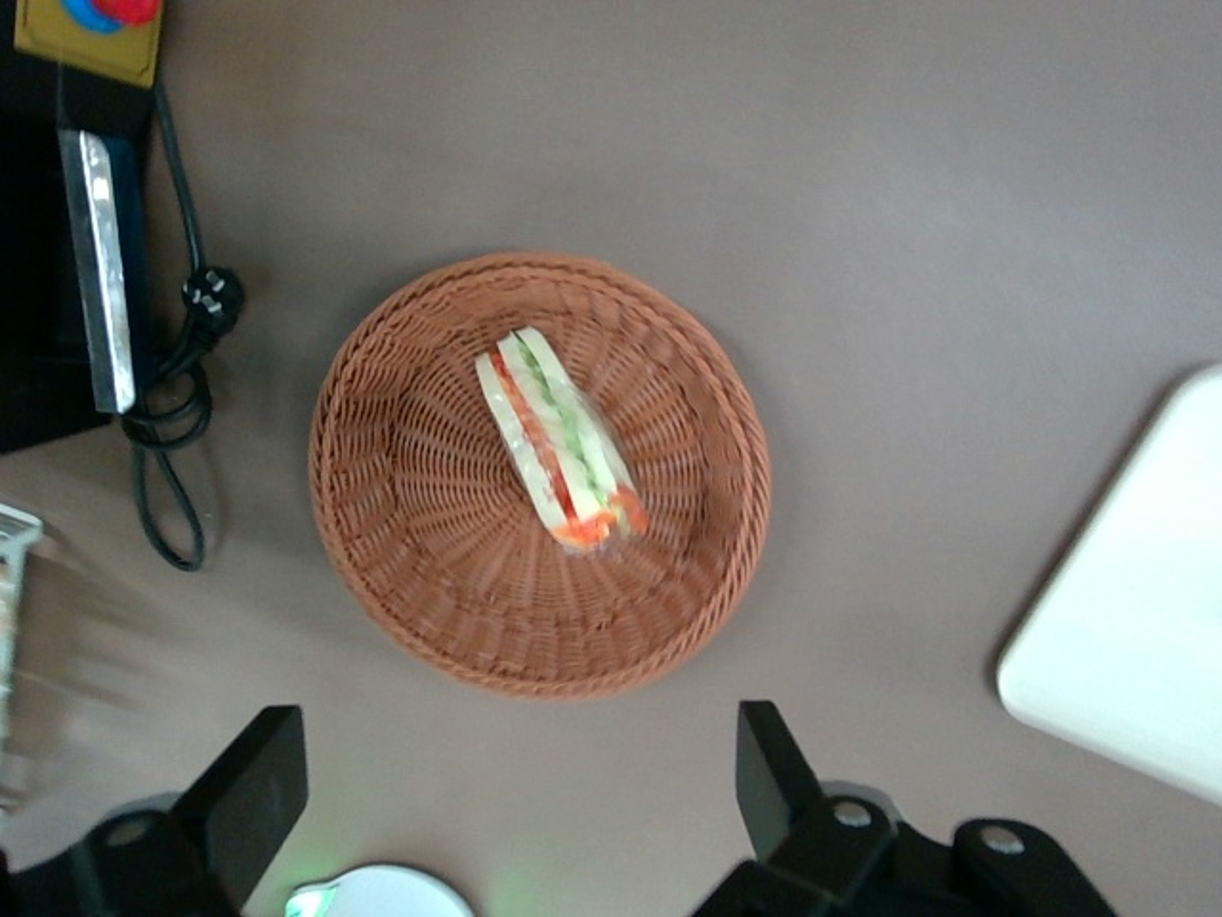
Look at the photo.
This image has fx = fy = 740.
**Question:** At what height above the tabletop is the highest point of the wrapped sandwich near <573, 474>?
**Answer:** It reaches 13.4 centimetres.

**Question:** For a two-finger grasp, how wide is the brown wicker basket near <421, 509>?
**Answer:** Best guess: 28.7 centimetres.

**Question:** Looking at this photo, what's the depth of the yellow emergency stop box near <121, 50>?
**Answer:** 42.8 centimetres or so.

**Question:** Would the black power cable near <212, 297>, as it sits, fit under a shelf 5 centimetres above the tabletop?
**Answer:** yep

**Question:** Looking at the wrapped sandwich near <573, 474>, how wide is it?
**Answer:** Around 5.1 centimetres, I'd say.

